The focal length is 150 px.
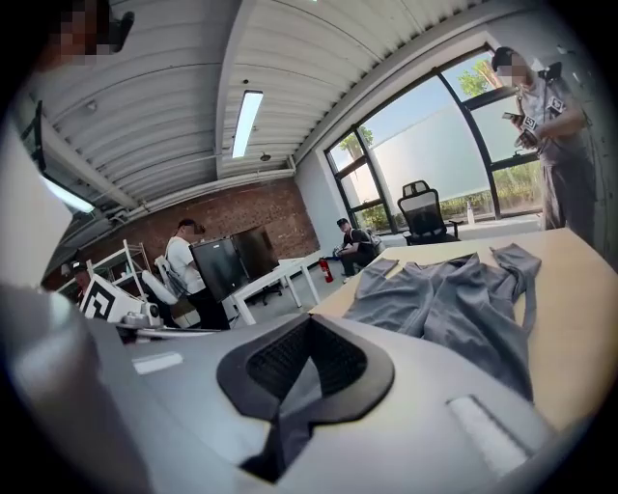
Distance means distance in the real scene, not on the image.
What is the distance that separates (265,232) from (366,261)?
159.5cm

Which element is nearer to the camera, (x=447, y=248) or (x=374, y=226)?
(x=447, y=248)

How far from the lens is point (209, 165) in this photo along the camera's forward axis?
7.122 feet

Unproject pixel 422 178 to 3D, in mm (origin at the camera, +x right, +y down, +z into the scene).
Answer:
(1612, -981, 1770)

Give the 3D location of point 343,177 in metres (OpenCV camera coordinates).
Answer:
(0.602, -1.395, 2.857)

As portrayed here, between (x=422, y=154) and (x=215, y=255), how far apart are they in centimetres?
277.2

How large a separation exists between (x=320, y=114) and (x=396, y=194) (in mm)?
1926

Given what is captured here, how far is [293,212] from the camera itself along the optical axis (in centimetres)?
358.8

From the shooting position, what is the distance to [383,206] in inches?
95.41

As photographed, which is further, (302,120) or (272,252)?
(302,120)

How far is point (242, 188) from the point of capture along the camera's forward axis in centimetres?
297.9

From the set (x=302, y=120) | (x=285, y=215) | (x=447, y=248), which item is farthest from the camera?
(x=285, y=215)

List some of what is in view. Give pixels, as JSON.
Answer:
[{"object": "garment", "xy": [453, 294]}]

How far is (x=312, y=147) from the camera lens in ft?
9.155

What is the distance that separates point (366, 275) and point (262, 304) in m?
2.421

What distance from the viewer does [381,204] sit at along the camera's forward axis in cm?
246.3

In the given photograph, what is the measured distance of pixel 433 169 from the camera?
5.236 feet

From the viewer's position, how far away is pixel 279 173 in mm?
3113
